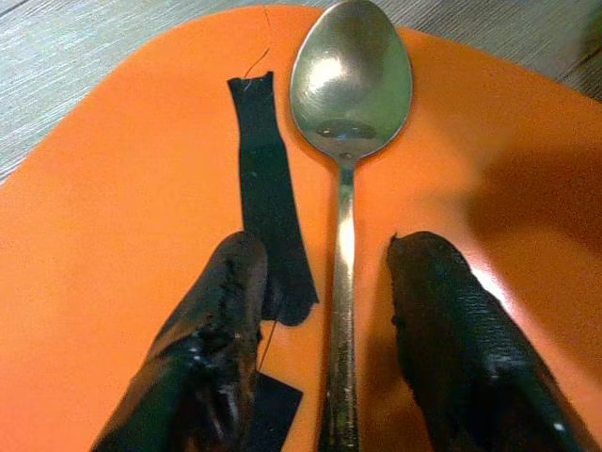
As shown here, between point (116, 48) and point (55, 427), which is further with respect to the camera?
point (116, 48)

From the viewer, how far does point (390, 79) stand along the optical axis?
117mm

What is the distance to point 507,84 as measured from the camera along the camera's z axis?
0.122 metres

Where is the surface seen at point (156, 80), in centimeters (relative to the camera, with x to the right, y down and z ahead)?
(-4.9, -4.8, 12.9)

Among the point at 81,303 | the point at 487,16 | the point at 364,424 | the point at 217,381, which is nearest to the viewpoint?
the point at 217,381

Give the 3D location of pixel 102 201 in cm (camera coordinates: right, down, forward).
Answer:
(-6.1, -0.6, 11.7)

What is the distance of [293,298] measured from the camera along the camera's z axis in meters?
0.101

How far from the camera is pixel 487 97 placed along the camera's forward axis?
12.0 centimetres

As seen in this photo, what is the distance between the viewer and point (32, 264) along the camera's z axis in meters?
0.108

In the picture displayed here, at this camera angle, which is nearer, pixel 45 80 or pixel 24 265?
pixel 24 265

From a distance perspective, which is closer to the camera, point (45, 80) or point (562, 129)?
point (562, 129)

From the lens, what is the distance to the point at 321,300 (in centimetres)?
10.0

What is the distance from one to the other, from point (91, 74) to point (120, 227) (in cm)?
9.1

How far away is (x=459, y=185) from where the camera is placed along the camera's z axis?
0.110 m

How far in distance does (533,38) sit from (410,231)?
98 millimetres

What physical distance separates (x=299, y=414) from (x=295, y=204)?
56 mm

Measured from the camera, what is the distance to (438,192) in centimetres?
11.0

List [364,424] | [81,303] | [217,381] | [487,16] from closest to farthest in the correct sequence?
[217,381] < [364,424] < [81,303] < [487,16]

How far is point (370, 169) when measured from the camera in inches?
4.53

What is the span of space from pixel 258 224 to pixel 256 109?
4.1 centimetres

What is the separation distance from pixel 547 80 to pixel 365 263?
86 millimetres

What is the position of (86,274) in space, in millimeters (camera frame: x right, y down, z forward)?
(-61, 15, 108)
